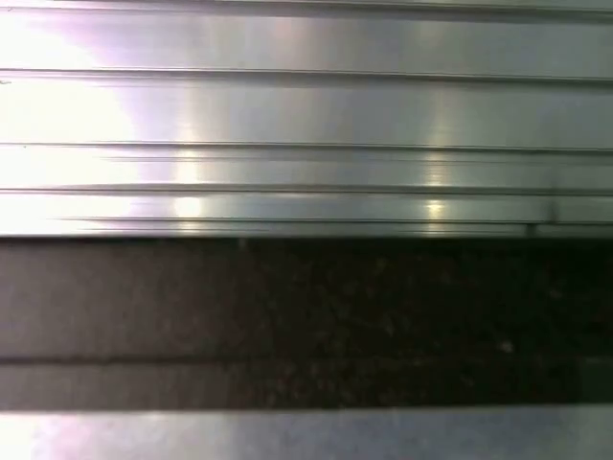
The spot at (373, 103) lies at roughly 198 mm from the camera.
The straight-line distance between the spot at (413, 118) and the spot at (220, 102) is 101 mm.
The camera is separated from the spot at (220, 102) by 196 mm.
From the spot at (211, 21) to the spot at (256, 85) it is 40 mm.
